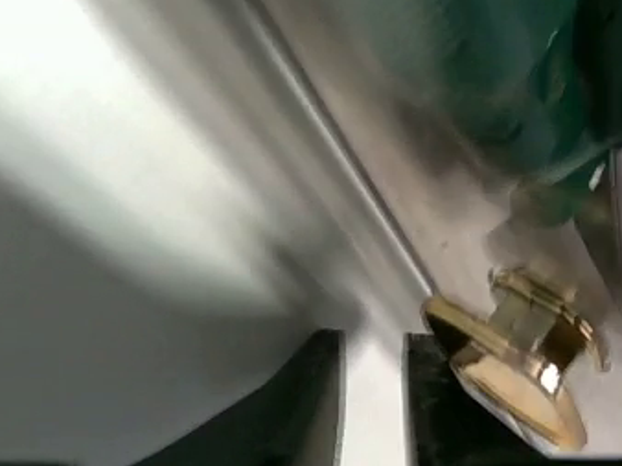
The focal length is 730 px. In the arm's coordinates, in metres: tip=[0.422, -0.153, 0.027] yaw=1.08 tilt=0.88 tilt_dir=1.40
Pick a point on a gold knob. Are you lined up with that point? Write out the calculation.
Gold knob: pixel (512, 356)
Spot straight below the gripper: (349, 333)
Error right in the image ≈ 0.004 m
Error up in the image ≈ 0.014 m, ignoring height (the point only appears below the landing spot because of the viewpoint)
Image right, in the arm's axes = (cos(yaw), sin(yaw)) = (cos(1.08), sin(1.08)) = (0.471, 0.882)
Image up, in the arm's axes = (-sin(yaw), cos(yaw)) = (-0.882, 0.471)
Move = error right × image right + error up × image up = 0.004 × (0.471, 0.882) + 0.014 × (-0.882, 0.471) = (-0.010, 0.010) m
Target = tip + move = (0.422, -0.153) + (-0.010, 0.010) = (0.412, -0.143) m
Length of the move = √((-0.010)² + 0.010²) = 0.014 m
Lined up (within 0.02 m)? 0.014 < 0.02, so yes
